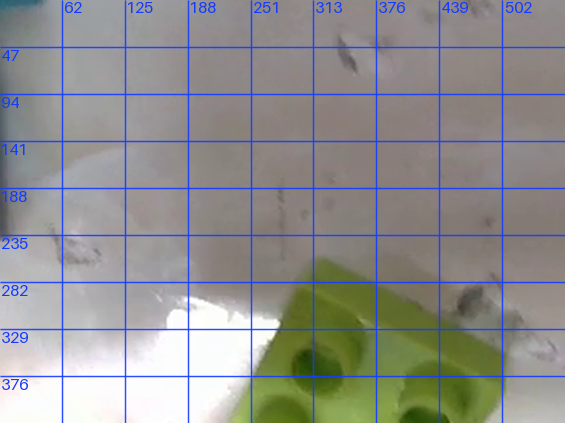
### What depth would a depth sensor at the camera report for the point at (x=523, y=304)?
106 millimeters

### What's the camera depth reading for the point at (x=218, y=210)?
115 millimeters

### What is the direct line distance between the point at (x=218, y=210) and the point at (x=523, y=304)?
46 millimeters

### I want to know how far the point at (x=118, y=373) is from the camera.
130 millimeters

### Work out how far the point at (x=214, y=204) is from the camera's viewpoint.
115 millimeters

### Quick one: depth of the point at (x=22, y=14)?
114 millimeters

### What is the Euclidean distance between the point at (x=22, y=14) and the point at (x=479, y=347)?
81 millimeters

